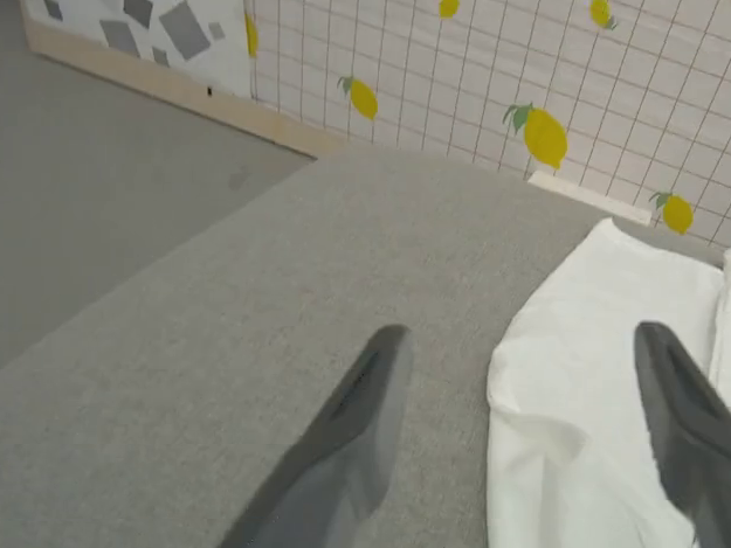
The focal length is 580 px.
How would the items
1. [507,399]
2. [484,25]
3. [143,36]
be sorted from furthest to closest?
[143,36], [484,25], [507,399]

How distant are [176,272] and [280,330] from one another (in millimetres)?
76

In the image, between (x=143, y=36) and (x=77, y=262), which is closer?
(x=77, y=262)

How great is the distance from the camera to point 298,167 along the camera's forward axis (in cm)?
122.9

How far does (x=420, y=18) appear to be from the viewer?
0.97 metres

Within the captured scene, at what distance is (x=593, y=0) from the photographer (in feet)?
2.69

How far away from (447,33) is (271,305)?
0.77 metres

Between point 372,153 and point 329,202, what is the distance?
95 millimetres

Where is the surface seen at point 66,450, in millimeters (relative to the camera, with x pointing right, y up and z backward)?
(-121, -73, -266)

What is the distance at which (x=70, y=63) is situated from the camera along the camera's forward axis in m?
1.45

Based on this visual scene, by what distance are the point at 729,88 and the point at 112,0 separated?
3.853ft

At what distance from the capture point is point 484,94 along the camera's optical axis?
982 millimetres

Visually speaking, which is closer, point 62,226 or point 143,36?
point 62,226

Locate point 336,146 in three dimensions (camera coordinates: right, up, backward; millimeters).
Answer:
(-53, 254, -1201)

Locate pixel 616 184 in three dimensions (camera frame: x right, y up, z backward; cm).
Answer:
(43.0, 16.1, -93.9)

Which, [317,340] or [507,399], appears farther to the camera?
[317,340]

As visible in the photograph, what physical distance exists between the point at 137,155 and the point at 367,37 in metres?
0.52

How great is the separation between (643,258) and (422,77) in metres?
0.71

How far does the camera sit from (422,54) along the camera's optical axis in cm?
100.6

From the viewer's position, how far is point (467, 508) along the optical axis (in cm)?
24.2

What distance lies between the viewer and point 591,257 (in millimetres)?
401

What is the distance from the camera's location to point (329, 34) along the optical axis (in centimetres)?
107.6

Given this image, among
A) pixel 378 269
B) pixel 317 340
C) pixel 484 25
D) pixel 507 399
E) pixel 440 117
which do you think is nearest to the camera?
pixel 507 399
